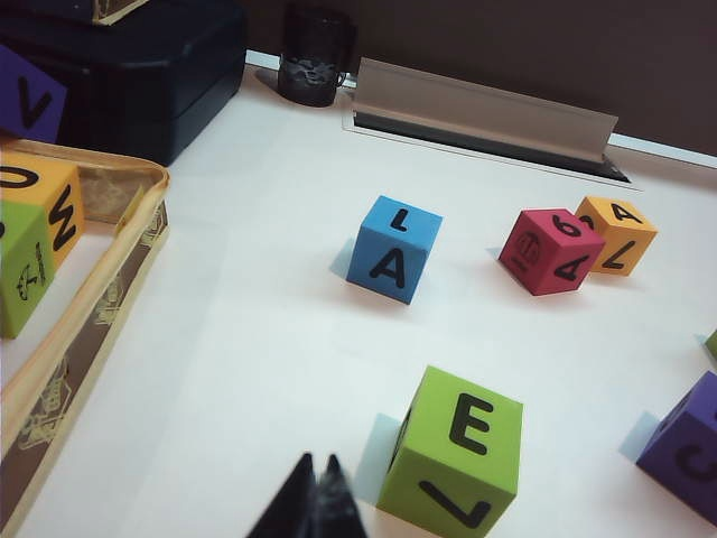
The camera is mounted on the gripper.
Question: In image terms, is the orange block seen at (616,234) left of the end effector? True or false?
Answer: false

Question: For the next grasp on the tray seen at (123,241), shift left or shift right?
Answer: left

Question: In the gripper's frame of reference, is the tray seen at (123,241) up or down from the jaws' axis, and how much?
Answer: 42mm down

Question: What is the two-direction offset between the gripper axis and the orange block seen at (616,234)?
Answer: 222mm right / 109mm down

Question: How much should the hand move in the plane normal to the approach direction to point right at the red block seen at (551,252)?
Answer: 148mm right / 100mm down

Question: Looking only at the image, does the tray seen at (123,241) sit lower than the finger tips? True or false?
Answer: false

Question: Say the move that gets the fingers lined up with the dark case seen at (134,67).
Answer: 164mm left / 28mm up

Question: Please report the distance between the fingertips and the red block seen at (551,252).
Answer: about 339mm

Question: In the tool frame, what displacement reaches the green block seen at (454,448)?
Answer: 45mm right / 90mm down / 87mm forward

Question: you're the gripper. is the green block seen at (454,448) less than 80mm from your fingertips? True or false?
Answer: false

